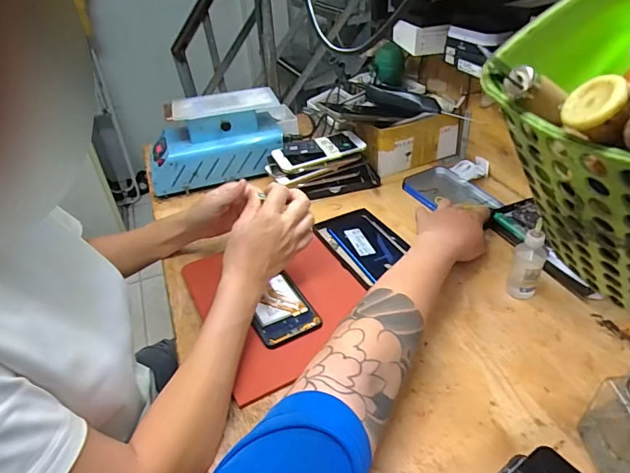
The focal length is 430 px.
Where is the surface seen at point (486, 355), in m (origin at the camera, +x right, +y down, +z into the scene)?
(0.188, 0.130, 0.466)

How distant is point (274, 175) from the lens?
700 millimetres

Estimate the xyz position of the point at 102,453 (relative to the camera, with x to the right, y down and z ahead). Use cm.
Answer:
(-15.7, 16.1, 31.4)

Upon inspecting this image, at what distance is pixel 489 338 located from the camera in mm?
484

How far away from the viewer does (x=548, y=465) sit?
349mm

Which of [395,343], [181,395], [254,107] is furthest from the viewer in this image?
[254,107]

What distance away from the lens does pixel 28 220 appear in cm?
88.7

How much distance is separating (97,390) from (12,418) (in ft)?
0.310

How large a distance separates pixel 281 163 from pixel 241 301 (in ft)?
1.005

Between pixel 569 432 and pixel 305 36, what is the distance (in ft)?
5.186

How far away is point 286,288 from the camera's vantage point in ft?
1.814

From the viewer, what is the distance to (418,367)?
0.462m

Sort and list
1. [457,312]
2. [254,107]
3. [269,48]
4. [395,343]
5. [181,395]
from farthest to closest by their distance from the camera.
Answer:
[269,48] > [254,107] > [457,312] > [181,395] > [395,343]

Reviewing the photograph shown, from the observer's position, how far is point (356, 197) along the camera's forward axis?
2.380 feet

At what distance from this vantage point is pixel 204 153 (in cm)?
72.4

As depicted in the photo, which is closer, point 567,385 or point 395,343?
point 395,343

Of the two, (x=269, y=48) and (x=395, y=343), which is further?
(x=269, y=48)

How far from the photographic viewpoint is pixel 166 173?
0.722 meters

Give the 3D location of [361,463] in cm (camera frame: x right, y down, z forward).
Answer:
(2.9, 14.4, 26.8)

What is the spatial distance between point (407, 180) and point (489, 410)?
41.5 centimetres

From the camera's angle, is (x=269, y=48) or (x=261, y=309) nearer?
(x=261, y=309)

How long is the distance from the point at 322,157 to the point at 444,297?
0.305 meters

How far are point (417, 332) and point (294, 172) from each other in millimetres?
386
